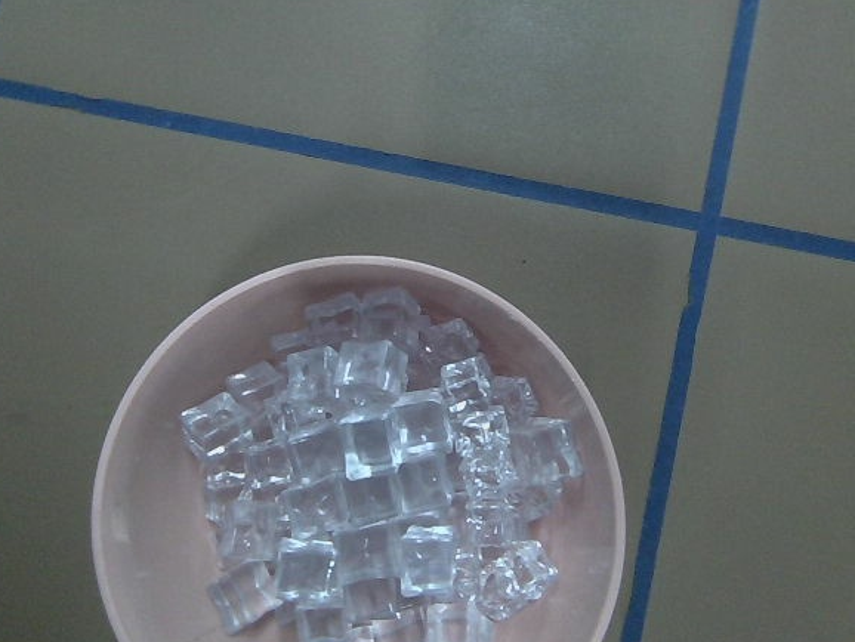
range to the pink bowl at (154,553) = 29.0 cm
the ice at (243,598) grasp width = 2.8 cm
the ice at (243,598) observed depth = 30.8 cm
